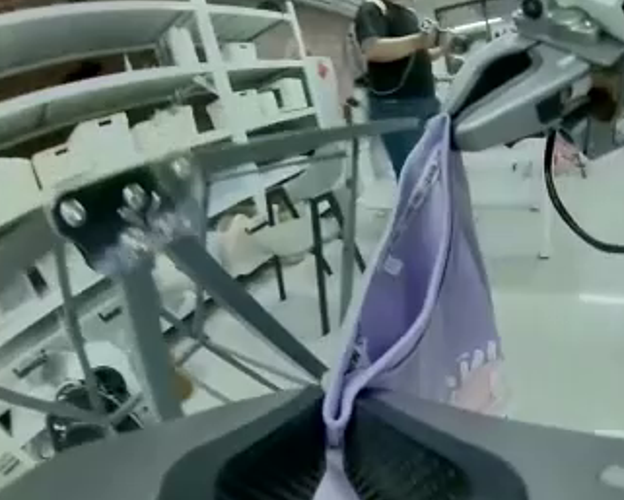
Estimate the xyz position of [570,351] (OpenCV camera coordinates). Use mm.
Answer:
(909, 366, 796)

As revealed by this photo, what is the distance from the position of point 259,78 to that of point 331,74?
2.578 feet

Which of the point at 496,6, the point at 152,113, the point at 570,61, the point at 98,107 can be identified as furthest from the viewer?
the point at 496,6

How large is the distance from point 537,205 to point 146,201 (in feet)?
7.875

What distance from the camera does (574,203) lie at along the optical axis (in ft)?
5.460

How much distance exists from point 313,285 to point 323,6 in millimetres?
3922

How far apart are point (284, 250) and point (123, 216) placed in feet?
3.540

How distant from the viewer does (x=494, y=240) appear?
5.201ft

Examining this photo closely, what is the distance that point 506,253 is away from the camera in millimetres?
1429

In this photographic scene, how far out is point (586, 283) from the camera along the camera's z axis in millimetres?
1021

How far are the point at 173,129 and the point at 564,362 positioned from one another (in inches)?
82.57

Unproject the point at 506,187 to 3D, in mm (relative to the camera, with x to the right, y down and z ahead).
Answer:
(1694, -544, 2232)

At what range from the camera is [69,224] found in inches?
5.09

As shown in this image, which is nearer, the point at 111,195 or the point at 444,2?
the point at 111,195

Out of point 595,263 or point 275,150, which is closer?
point 275,150

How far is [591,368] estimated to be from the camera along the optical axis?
0.701m

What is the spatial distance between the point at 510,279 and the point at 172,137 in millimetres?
1928

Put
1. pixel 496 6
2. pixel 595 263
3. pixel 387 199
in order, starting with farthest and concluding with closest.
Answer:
pixel 496 6
pixel 387 199
pixel 595 263

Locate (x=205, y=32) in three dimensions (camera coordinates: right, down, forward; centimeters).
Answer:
(-69.1, -136.9, 155.0)

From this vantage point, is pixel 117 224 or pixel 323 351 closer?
pixel 117 224

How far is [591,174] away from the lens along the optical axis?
198.9 centimetres

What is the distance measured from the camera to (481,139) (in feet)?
0.553

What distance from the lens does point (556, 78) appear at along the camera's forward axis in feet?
0.435
